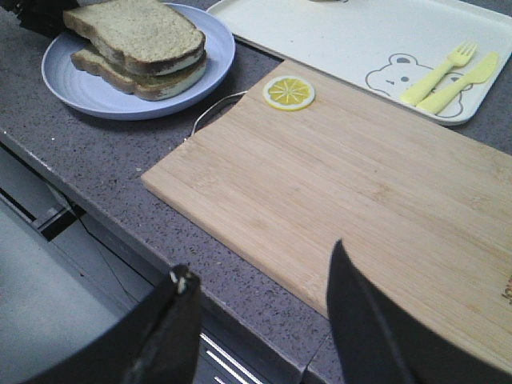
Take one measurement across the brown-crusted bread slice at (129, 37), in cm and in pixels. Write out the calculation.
Physical span ≈ 13.5 cm
Opposite edges: (85, 37), (205, 37)
Apparent span = 205 - 85 = 120 px
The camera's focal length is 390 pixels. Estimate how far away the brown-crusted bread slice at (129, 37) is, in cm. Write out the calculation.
Depth = focal length × physical span / apparent span = 390 × 13.5 / 120 = 43.9 cm
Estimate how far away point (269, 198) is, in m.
0.351
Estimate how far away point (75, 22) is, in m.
0.451
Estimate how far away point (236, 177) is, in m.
0.367
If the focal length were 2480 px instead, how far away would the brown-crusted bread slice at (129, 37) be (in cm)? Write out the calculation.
Depth = focal length × physical span / apparent span = 2480 × 13.5 / 120 = 279.0 cm
